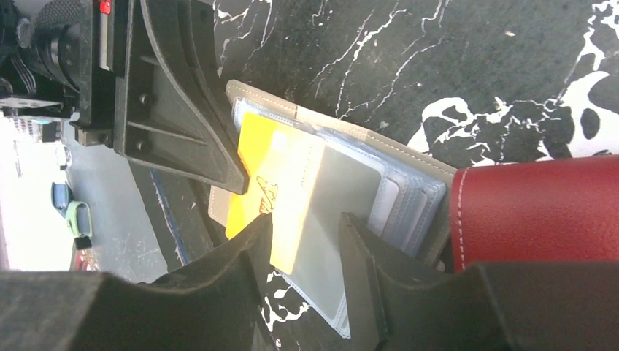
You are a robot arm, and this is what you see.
Measured from the camera, the red wallet at x=536, y=211 is 9.4 cm away.
Point x=478, y=88 has a depth from the camera of 12.9 cm.
From the viewpoint of this photo, point x=403, y=199 is 13.1 cm away.
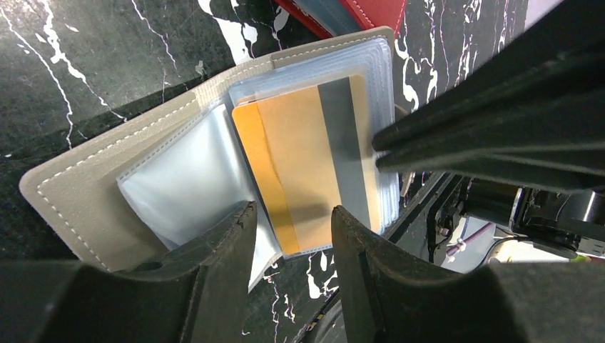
Measured from the camera, the grey-taupe card holder at x=78, y=192 is 9.4 cm away.
Point x=225, y=258 has a depth from the camera of 8.9 cm.
From the viewpoint of this photo, the orange-brown credit card at x=307, y=179 is 14.1 cm away.
